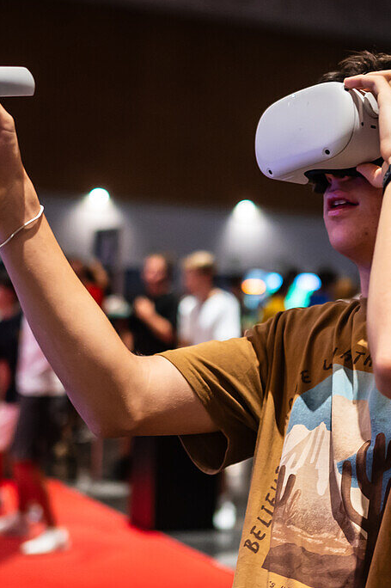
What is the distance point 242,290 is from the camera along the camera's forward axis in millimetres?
11387

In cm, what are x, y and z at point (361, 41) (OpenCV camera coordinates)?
(225, -342, 1267)

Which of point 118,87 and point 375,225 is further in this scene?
point 118,87

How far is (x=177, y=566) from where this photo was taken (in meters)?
4.70

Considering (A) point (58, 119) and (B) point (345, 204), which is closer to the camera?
(B) point (345, 204)

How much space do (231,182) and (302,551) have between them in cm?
1138

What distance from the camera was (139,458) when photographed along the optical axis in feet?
18.3

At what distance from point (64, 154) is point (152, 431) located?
10.5 meters

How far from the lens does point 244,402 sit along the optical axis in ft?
4.11

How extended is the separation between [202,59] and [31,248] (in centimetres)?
1142

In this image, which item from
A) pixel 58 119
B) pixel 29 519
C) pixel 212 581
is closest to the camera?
pixel 212 581

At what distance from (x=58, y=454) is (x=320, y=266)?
6329 mm

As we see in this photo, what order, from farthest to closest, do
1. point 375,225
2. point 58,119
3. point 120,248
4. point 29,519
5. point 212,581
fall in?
point 58,119 → point 120,248 → point 29,519 → point 212,581 → point 375,225

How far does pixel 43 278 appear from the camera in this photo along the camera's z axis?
3.55 ft

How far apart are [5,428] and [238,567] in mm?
4572

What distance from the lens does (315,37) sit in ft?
41.5

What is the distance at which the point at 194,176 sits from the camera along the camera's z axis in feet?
40.0

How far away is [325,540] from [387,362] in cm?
32

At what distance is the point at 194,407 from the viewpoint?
122cm

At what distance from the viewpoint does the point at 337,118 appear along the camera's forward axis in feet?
3.52

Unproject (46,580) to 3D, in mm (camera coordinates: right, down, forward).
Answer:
(-697, 1343, 4438)

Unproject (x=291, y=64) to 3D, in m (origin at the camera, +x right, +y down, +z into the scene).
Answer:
(1.29, -3.07, 12.53)

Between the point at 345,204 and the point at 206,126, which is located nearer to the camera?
the point at 345,204
